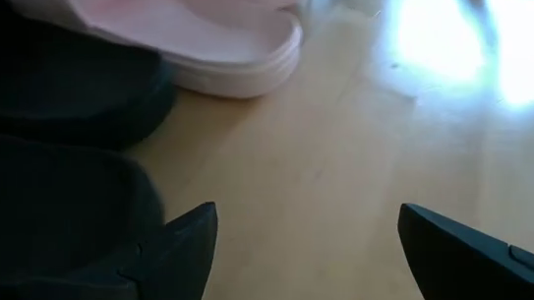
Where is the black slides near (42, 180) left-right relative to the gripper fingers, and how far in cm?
left by 11.4
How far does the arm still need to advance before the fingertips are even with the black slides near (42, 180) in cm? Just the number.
3.5
